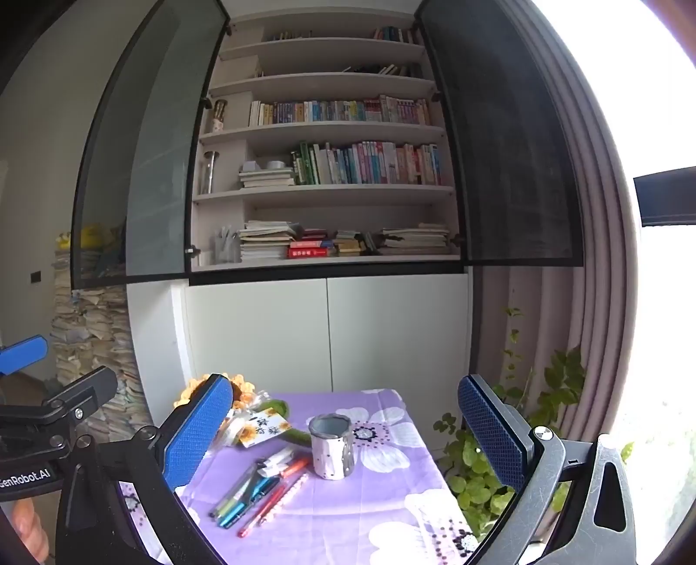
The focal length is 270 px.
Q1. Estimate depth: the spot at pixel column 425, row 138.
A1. 37.8 in

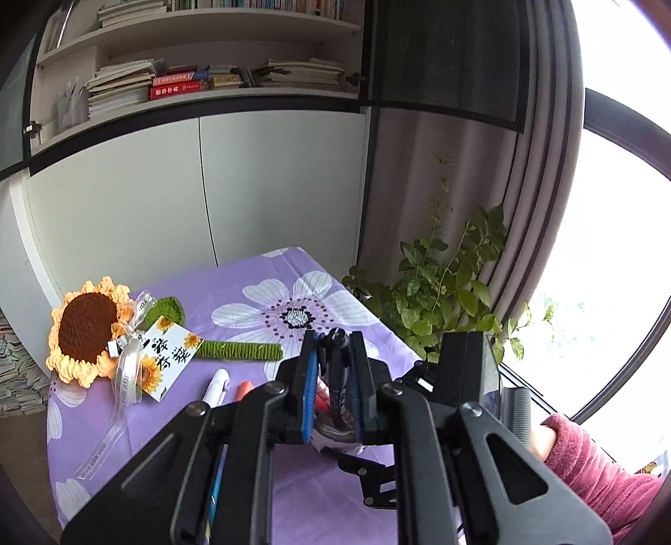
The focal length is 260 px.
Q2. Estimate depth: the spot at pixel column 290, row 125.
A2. 24.2 in

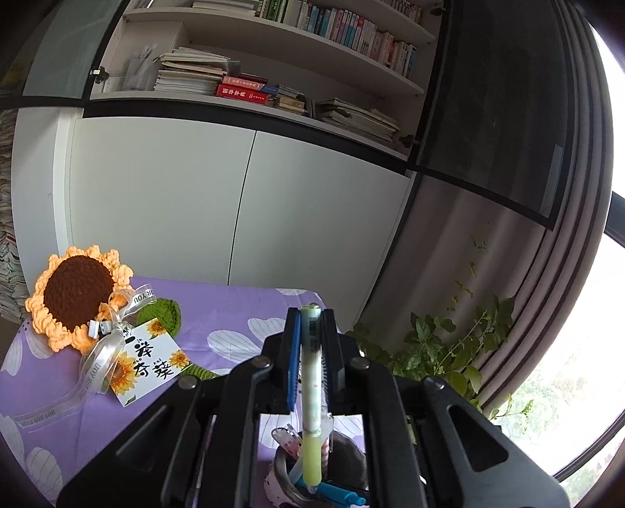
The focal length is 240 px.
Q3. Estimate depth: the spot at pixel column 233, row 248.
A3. 25.0 in

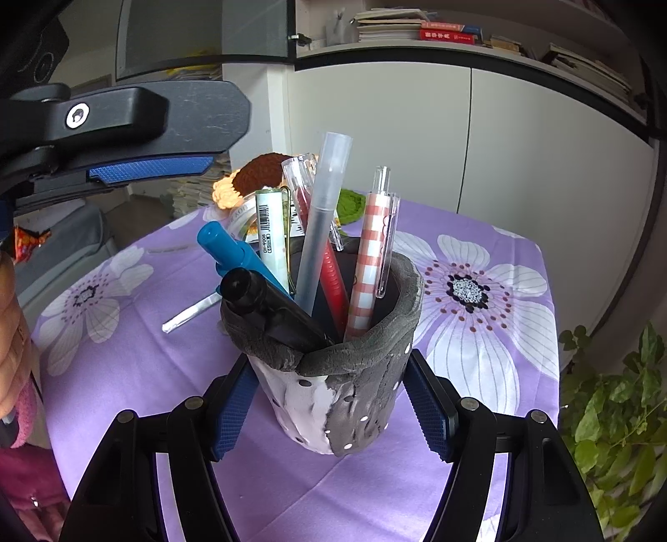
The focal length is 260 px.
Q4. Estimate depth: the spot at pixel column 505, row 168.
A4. 17.2 in

